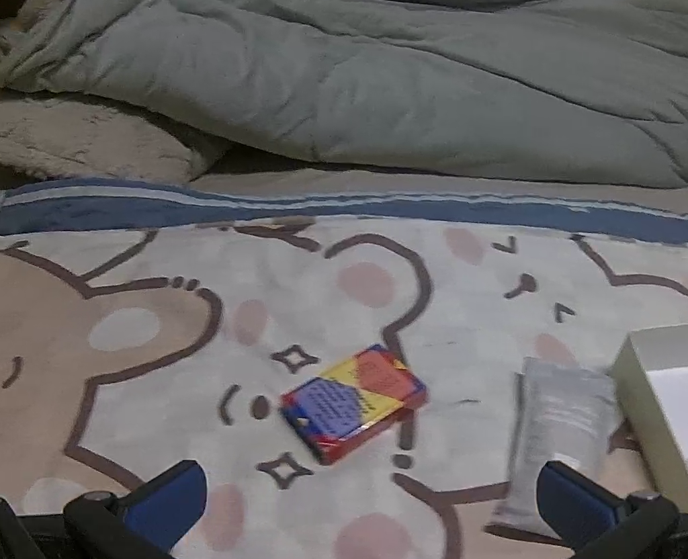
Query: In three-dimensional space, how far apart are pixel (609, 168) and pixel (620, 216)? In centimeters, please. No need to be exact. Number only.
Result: 11
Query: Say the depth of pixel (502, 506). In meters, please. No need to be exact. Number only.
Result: 0.28
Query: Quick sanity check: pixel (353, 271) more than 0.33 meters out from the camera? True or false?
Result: true
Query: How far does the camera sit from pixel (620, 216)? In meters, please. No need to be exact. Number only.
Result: 0.56
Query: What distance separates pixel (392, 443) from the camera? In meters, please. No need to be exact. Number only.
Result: 0.33
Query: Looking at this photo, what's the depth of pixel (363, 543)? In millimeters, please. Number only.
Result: 272
